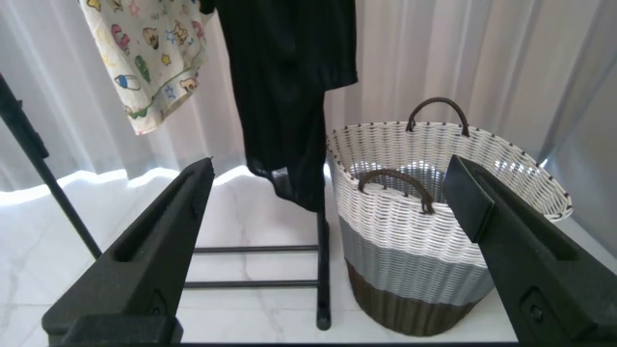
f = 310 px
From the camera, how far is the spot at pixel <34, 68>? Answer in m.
1.204 meters
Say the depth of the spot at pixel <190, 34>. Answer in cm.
66.8 centimeters
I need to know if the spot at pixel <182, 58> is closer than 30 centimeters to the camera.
no
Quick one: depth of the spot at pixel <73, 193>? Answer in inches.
55.0 inches
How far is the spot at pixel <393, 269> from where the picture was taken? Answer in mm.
681 millimeters
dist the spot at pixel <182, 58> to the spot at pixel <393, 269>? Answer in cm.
64.2 centimeters
